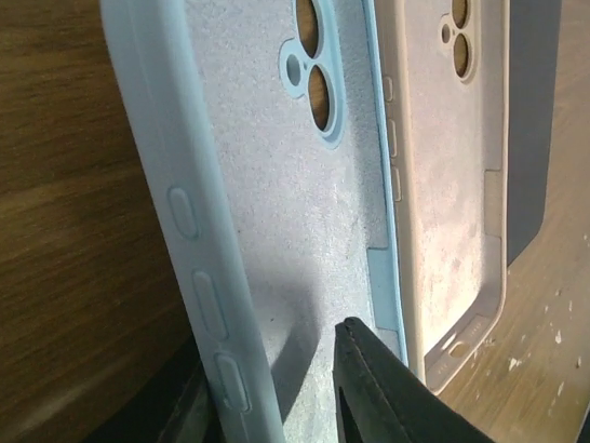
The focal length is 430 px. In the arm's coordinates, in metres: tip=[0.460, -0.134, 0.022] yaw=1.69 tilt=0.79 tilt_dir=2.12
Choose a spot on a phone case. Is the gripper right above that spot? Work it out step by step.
Phone case: pixel (445, 106)
Spot straight below the gripper: (280, 344)
Offset right in the image ≈ 0.087 m
Offset up in the image ≈ 0.055 m
Image right, in the arm's axes = (cos(yaw), sin(yaw)) = (cos(1.69), sin(1.69)) = (-0.119, 0.993)
Image up, in the arm's axes = (-sin(yaw), cos(yaw)) = (-0.993, -0.119)
Move = offset right × image right + offset up × image up = 0.087 × (-0.119, 0.993) + 0.055 × (-0.993, -0.119) = (-0.065, 0.080) m
Goal = tip + move = (0.460, -0.134) + (-0.065, 0.080) = (0.395, -0.054) m
Length of the move = √((-0.065)² + 0.080²) = 0.103 m
Lined up (within 0.02 m)? 0.103 ≥ 0.02, so no
